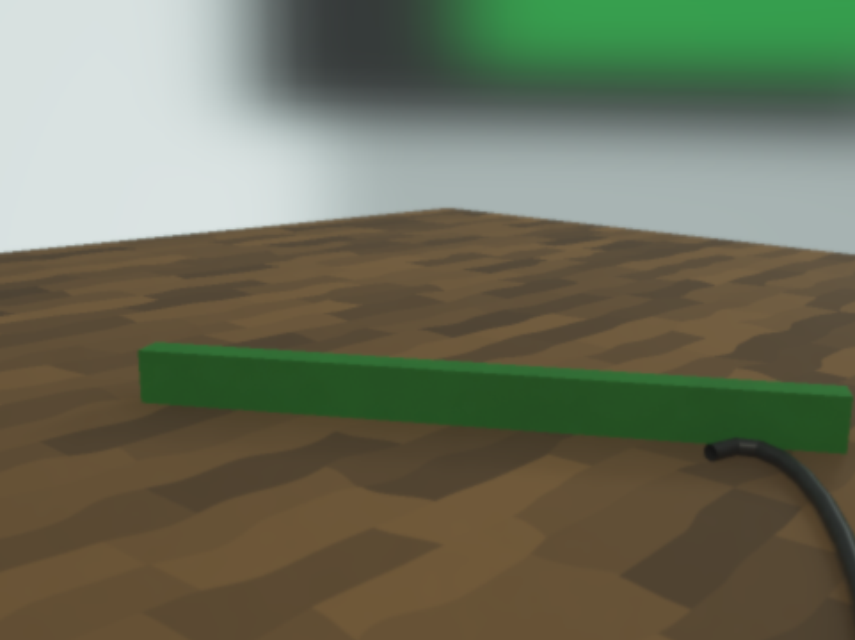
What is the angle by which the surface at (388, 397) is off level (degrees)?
~90 degrees.
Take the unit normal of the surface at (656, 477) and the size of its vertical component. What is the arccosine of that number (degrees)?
~0 degrees.
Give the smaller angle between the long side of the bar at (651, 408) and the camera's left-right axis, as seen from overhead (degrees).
~14 degrees.
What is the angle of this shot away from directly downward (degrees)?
~78 degrees.
